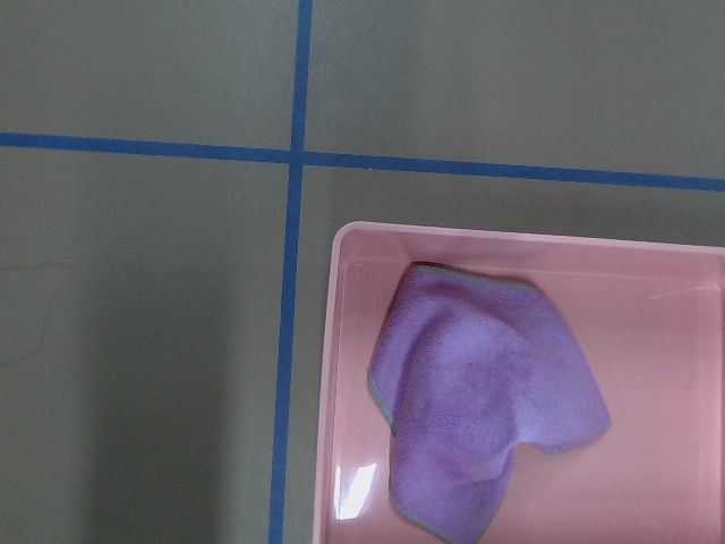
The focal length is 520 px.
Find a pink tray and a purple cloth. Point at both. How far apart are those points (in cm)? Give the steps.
Pink tray: pixel (640, 305), depth ≈ 39.9 cm
Purple cloth: pixel (479, 371), depth ≈ 34.8 cm
Offset across the image ≈ 14.0 cm
Depth offset = 39.9 - 34.8 = 5.1 cm
Straight-line distance = √(offset across the image² + depth offset²) = √(14.0² + 5.1²) = 14.9 cm
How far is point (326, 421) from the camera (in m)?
0.294
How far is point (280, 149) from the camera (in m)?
0.391
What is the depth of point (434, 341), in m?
0.358
